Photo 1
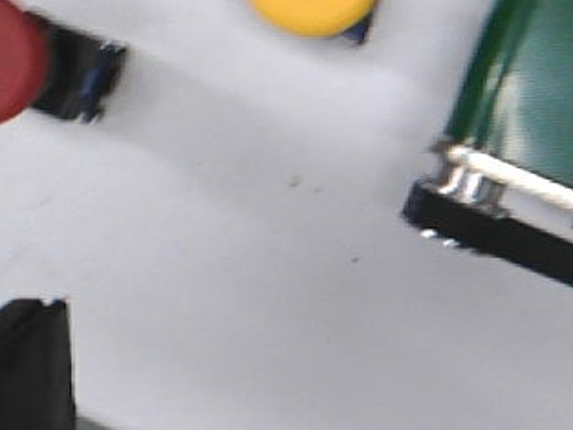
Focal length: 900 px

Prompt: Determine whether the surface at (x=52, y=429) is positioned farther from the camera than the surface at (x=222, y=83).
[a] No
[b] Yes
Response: [a]

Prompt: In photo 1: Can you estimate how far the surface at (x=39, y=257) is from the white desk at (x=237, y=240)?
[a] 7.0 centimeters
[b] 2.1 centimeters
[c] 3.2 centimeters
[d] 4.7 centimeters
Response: [a]

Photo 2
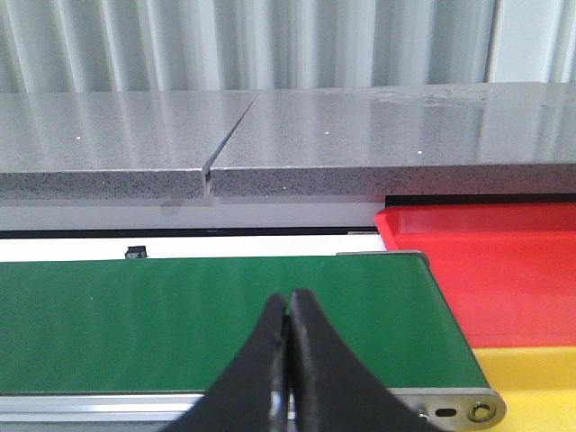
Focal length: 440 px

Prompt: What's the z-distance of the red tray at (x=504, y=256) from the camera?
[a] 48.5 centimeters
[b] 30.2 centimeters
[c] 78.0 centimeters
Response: [a]

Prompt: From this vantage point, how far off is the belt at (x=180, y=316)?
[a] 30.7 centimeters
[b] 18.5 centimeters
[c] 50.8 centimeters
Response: [a]

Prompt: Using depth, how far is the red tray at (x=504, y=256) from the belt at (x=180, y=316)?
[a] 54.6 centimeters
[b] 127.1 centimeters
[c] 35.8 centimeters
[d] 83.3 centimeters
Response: [c]

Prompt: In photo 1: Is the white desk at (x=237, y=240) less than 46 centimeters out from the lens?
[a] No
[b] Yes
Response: [b]

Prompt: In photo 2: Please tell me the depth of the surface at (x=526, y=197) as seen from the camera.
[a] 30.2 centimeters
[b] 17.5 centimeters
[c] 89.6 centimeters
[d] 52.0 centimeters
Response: [d]

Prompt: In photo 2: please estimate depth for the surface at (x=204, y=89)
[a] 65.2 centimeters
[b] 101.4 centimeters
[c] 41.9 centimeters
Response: [b]

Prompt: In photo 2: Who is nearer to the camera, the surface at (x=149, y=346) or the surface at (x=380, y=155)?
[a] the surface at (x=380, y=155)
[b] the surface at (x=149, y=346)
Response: [b]

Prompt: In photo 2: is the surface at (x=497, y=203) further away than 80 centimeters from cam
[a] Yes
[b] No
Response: [b]

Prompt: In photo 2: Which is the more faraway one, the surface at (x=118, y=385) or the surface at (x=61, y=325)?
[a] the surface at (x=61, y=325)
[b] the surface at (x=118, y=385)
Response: [a]

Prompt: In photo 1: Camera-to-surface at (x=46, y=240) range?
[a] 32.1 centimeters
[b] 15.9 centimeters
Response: [a]

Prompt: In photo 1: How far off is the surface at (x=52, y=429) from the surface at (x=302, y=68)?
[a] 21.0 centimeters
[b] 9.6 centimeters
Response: [a]

